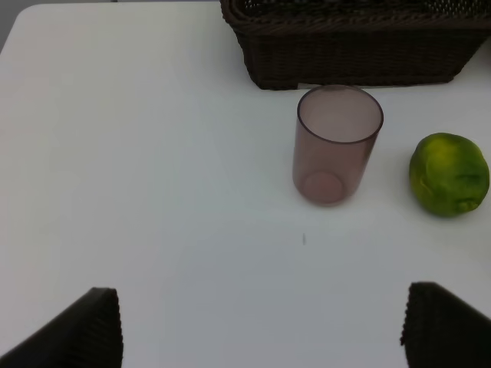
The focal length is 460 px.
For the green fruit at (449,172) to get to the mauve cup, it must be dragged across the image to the left.
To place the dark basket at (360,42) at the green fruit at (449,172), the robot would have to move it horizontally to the right in the image.
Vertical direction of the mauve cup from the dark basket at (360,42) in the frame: down
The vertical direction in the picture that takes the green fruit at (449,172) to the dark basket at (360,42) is up.
